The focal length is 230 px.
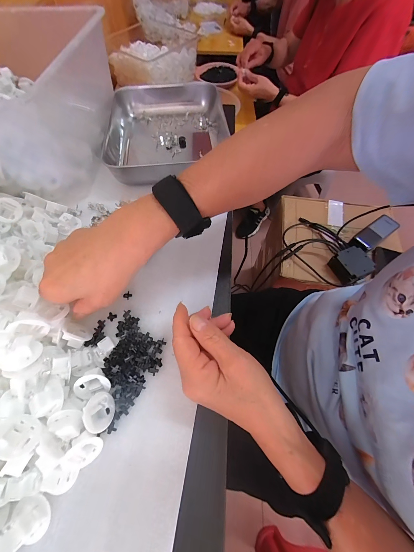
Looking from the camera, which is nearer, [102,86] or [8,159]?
[8,159]

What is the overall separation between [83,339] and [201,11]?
219.4cm

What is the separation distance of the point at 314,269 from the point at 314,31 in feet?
2.534

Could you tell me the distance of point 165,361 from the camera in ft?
0.822

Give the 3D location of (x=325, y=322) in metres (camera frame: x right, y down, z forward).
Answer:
(0.176, 0.069, 0.335)

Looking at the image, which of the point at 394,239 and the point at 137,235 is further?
the point at 394,239

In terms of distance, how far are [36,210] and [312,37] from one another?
0.988m

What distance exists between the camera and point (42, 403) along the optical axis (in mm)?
202

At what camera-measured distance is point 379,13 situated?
582 millimetres

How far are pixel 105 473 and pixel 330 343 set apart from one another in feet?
0.977

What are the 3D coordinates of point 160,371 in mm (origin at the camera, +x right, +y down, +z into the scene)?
(-50, 104, 246)

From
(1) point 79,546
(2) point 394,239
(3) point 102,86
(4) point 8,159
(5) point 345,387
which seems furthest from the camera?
(2) point 394,239

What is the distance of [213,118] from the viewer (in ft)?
1.545

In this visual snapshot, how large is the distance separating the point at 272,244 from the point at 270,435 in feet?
2.214

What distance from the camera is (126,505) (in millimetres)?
200

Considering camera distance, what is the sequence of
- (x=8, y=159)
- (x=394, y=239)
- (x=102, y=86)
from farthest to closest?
(x=394, y=239) > (x=102, y=86) > (x=8, y=159)

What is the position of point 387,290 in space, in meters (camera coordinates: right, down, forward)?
(0.180, 0.015, 0.225)

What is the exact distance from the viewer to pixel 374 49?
2.180 ft

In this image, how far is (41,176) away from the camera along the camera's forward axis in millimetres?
332

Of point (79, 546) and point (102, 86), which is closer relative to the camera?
point (79, 546)

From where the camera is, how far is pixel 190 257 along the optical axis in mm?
307

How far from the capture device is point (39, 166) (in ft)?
1.085

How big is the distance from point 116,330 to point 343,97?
1.038 ft
